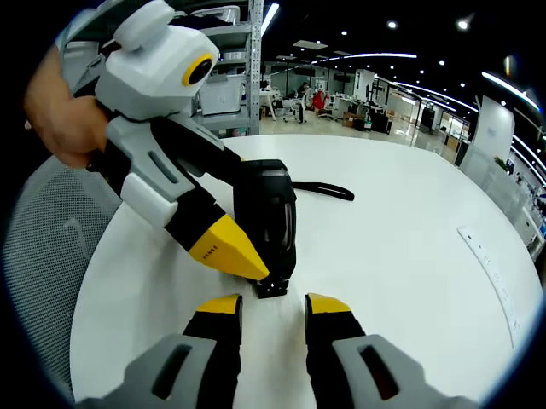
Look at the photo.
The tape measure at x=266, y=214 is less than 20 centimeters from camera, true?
Yes.
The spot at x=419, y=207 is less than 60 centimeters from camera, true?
Yes.
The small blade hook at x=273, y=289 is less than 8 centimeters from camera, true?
No.
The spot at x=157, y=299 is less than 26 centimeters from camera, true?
Yes.
